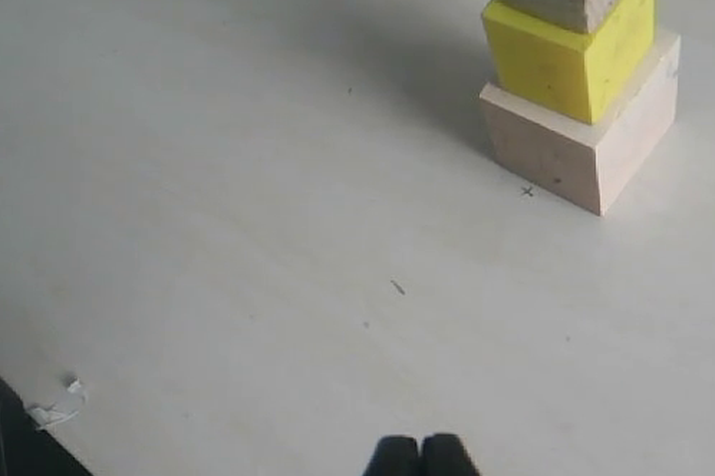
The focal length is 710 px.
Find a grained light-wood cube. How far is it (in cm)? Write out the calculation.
Position in the image: (583, 162)
Edge pixels: (501, 163), (675, 108)
Apparent size = √((675 - 501)² + (163 - 108)²) = 182 px
Real size ≈ 11.1 cm
Distance from the camera = focal length × real size / apparent size = 710 × 11.1 / 182 = 43.3 cm
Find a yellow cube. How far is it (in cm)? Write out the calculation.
Position in the image: (572, 72)
Edge pixels: (497, 66), (650, 45)
Apparent size = √((650 - 497)² + (66 - 45)²) = 154 px
Real size ≈ 8.2 cm
Distance from the camera = focal length × real size / apparent size = 710 × 8.2 / 154 = 37.8 cm
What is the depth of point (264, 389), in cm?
47.1
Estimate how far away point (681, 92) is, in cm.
46.4
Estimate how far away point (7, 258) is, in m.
0.581
